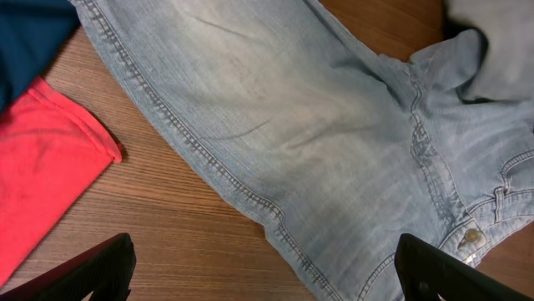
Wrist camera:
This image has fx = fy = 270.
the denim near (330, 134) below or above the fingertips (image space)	Above.
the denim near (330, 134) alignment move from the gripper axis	2.8 in to the right; 1.7 in down.
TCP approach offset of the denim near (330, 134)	8.2 in.
